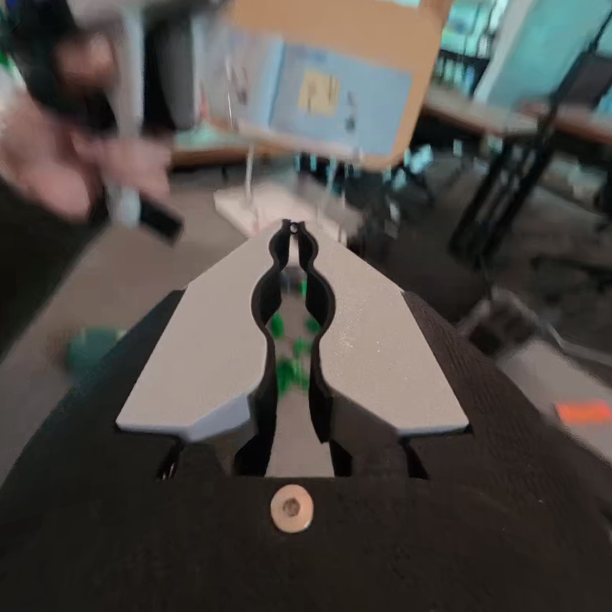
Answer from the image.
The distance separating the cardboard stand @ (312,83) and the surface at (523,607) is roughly 58 cm.
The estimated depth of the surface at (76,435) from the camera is 7 cm.
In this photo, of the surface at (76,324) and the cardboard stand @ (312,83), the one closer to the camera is the surface at (76,324).
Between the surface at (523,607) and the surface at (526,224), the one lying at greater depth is the surface at (526,224).
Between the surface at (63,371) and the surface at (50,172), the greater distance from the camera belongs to the surface at (63,371).
